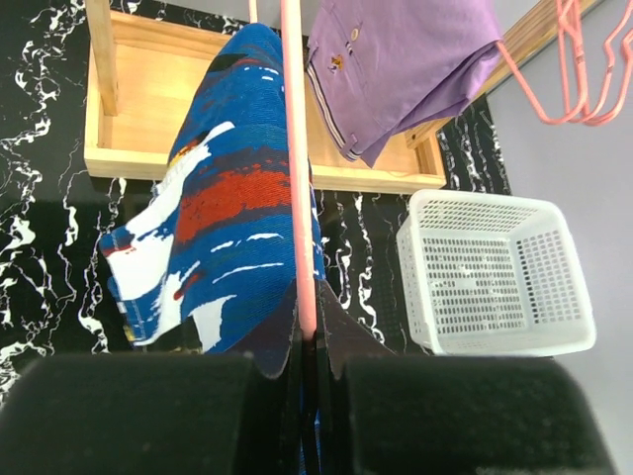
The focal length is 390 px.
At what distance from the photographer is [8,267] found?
1.483ft

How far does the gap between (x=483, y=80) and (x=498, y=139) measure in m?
0.560

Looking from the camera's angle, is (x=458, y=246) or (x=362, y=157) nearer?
(x=362, y=157)

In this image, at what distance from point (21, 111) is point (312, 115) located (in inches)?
16.70

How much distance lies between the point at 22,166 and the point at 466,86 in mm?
541

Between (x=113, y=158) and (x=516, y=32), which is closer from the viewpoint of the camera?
(x=113, y=158)

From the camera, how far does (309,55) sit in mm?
575

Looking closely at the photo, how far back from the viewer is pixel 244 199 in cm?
18.0

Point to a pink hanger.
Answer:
(296, 178)

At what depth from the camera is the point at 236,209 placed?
17.9 cm

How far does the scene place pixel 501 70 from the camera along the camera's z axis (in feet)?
1.799

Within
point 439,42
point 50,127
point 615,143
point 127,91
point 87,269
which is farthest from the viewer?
point 615,143

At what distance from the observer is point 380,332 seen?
93 mm

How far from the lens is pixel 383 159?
0.714 m

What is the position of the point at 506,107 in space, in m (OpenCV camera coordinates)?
(0.434, -0.307, 0.879)

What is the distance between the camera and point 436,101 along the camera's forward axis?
427 mm

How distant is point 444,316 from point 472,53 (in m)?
0.440

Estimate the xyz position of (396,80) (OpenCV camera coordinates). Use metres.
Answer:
(0.088, -0.181, 0.434)
